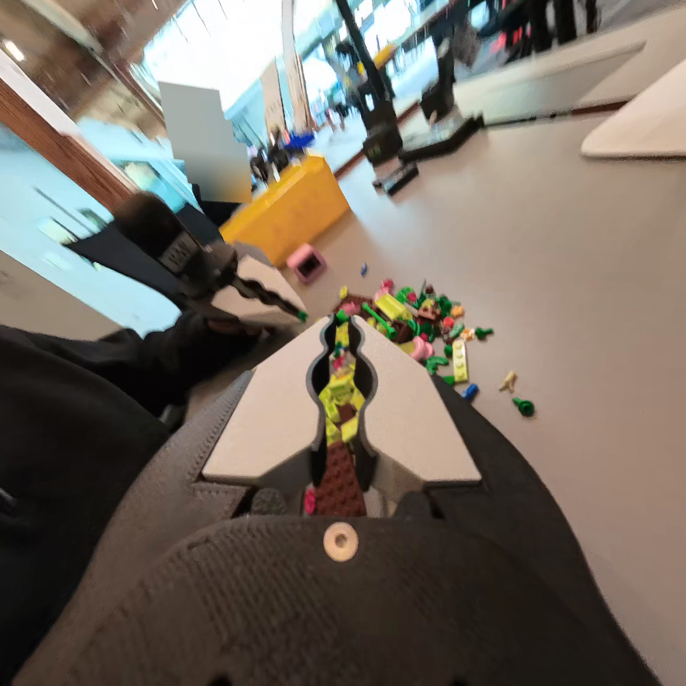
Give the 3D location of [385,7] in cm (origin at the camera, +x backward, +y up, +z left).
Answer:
(-447.5, 521.9, -66.4)

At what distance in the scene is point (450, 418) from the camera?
7.9 centimetres

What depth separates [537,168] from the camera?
28.2cm

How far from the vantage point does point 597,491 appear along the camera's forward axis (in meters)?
0.12

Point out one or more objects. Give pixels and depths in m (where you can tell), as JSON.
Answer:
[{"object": "green stud", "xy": [341, 316]}, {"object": "pink hollow block", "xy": [307, 266], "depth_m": 0.448}, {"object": "yellow bin", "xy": [289, 211], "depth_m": 0.517}]

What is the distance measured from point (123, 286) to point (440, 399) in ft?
17.08

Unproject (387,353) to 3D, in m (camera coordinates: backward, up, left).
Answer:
(-0.104, -0.004, -0.016)

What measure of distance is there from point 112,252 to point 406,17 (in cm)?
586.4

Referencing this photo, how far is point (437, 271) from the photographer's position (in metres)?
0.27

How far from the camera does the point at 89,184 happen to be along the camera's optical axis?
60.78 inches

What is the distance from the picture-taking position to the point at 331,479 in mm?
190

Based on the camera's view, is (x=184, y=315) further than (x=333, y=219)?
No

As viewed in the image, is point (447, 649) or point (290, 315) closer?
point (447, 649)

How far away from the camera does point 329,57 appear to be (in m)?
3.65

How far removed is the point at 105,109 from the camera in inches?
193.69

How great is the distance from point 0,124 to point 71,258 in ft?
6.82

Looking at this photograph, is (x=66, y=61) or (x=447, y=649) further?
(x=66, y=61)

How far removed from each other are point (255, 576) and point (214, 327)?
37.3 cm
